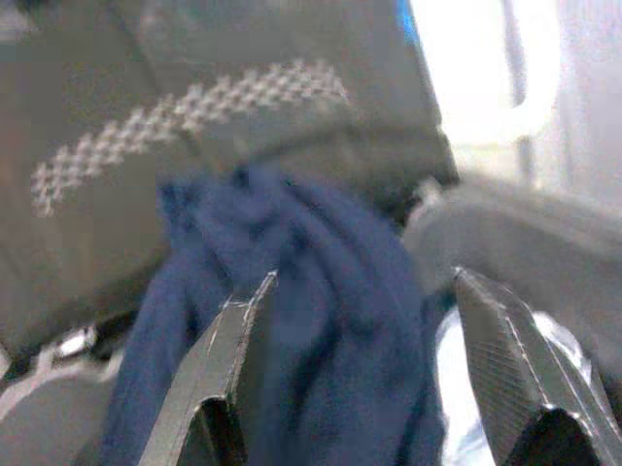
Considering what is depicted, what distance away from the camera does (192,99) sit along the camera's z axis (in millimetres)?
323

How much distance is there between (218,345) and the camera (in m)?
0.078

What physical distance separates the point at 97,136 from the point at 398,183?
0.876 ft

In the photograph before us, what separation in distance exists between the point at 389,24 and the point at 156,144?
22.5 centimetres

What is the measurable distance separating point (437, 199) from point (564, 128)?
1.298 ft

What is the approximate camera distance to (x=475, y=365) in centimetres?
9.4

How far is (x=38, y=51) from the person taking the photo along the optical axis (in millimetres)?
287

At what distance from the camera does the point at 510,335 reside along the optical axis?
0.078m

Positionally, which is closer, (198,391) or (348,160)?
(198,391)

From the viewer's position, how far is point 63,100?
299 millimetres

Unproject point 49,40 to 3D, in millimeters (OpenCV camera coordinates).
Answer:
(-194, -140, 287)

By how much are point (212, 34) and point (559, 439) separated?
33.7cm

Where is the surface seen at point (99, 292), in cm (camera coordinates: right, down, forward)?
(-18.9, 5.2, 34.5)

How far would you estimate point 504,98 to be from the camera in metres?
0.596

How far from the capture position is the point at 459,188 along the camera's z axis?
0.388 metres

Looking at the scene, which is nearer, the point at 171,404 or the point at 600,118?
the point at 171,404

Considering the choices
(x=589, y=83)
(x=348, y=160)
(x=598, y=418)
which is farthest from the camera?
(x=589, y=83)

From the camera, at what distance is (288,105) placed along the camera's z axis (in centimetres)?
34.5

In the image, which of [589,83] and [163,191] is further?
[589,83]

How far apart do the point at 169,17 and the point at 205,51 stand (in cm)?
3.4

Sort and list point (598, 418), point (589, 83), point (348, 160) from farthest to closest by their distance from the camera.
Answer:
point (589, 83)
point (348, 160)
point (598, 418)

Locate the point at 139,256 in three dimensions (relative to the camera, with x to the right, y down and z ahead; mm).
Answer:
(-154, 21, 346)

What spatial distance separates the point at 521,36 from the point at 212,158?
0.503m
